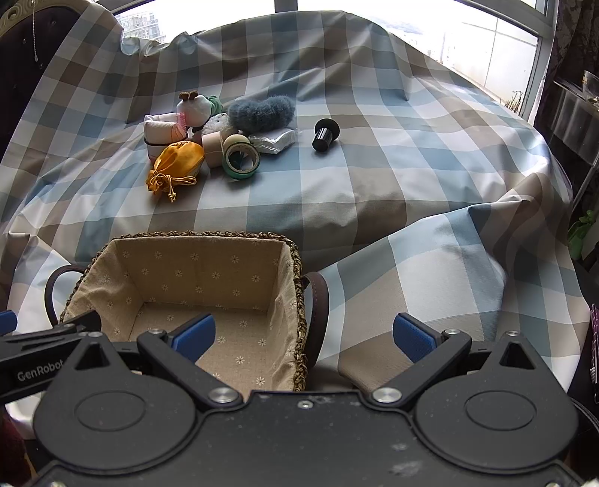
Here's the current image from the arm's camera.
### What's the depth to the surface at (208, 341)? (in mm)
About 123 millimeters

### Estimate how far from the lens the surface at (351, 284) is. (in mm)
About 254 millimeters

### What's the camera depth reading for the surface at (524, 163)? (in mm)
About 339 millimeters

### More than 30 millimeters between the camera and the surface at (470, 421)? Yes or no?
Yes

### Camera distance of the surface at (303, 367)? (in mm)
About 205 millimeters

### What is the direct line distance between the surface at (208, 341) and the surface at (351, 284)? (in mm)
About 158 millimeters

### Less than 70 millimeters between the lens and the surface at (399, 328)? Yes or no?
No

